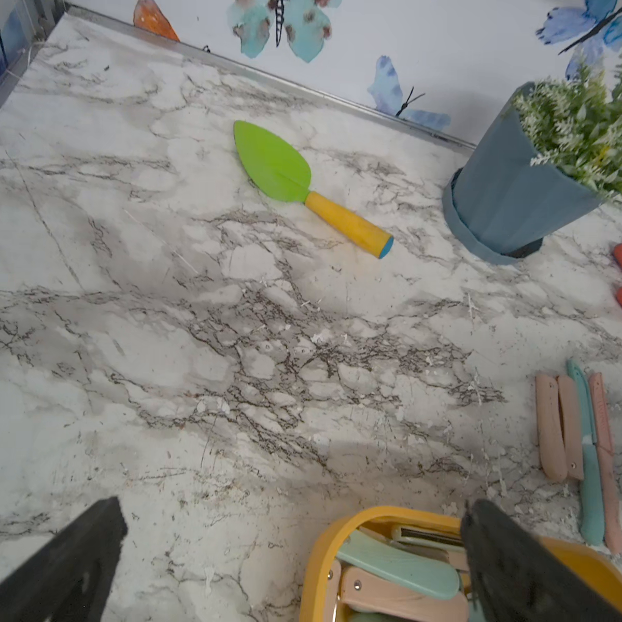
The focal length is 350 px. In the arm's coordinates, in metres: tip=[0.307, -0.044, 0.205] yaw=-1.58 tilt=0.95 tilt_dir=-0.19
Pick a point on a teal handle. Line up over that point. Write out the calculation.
Teal handle: at (594, 523)
Going straight down, the gripper lands at: (222, 505)
Gap right in the picture ≈ 0.343 m
Gap up in the picture ≈ -0.015 m
Picture right, in the arm's axes = (cos(yaw), sin(yaw)) = (cos(-1.58), sin(-1.58)) = (-0.009, -1.000)
Picture up, in the arm's axes = (-sin(yaw), cos(yaw)) = (1.000, -0.009)
Move = gap right × picture right + gap up × picture up = 0.343 × (-0.009, -1.000) + (-0.015) × (1.000, -0.009) = (-0.018, -0.343) m
Target = tip + move = (0.307, -0.044) + (-0.018, -0.343) = (0.289, -0.387) m
Distance to move = √((-0.018)² + (-0.343)²) = 0.343 m
Lined up before the move (within 0.02 m)? 0.343 ≥ 0.02, so no
